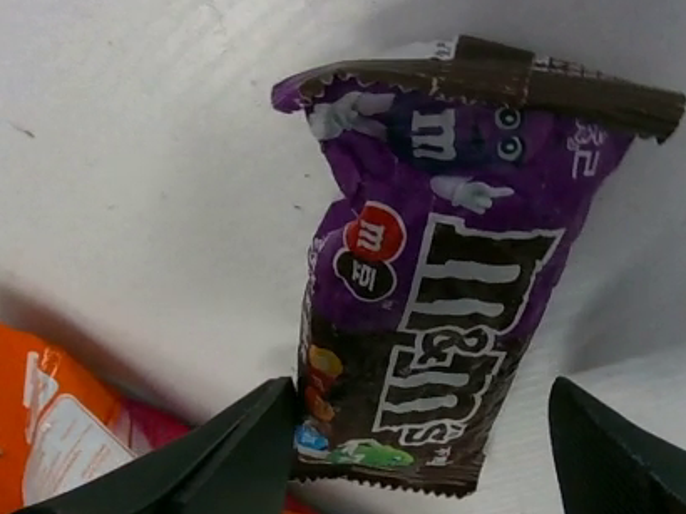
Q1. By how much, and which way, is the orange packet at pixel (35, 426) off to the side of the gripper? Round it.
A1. 11 centimetres left

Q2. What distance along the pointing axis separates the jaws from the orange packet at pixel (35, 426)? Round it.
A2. ~1 centimetre

